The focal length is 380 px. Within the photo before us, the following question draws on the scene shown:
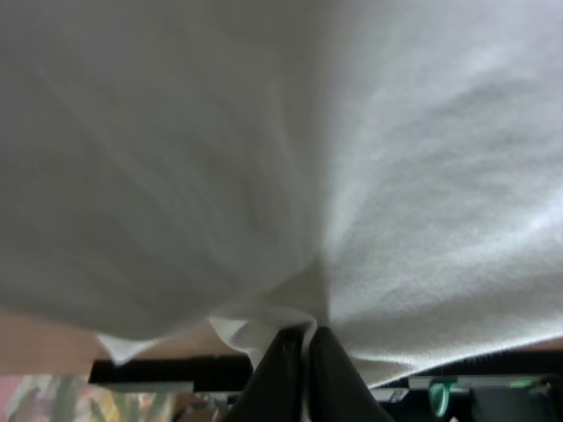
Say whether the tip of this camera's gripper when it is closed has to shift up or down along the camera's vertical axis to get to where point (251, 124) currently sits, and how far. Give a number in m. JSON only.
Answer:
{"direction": "up", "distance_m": 0.059}

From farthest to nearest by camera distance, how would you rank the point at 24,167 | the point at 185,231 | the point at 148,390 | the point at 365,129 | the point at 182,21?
the point at 148,390
the point at 185,231
the point at 24,167
the point at 365,129
the point at 182,21

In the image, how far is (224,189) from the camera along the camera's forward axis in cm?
13.5

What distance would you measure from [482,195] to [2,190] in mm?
168

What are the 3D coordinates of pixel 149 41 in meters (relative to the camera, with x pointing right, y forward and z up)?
(-0.030, 0.089, 0.039)

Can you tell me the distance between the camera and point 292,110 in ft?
0.343

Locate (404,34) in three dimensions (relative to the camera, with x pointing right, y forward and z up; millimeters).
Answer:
(28, 85, 40)

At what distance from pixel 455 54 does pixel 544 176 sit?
60 mm

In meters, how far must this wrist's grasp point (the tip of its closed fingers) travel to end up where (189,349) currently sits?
0.274

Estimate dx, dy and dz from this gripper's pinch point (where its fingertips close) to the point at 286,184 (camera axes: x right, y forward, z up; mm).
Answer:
(-4, 34, 43)

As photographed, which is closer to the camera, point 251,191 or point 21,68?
point 21,68

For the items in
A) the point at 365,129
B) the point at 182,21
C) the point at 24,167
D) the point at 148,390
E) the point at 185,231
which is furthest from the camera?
the point at 148,390

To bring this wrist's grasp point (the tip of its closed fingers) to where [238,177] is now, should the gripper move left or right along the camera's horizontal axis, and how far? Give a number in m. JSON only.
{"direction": "left", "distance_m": 0.020}

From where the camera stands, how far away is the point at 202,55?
0.302ft

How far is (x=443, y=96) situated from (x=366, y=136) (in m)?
0.024

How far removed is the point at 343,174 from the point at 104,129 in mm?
73

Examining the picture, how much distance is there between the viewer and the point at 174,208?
0.146 m

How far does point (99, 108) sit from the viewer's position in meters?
0.108

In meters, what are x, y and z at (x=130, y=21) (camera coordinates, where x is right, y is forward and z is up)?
(-0.033, 0.085, 0.041)

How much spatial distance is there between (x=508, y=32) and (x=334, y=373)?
8.1 centimetres

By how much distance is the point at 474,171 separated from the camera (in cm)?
11.9

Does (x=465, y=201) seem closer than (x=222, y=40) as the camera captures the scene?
No

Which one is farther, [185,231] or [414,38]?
[185,231]

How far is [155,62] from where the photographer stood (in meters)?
0.094

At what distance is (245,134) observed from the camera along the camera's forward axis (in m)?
0.113

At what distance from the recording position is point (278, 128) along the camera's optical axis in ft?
0.361
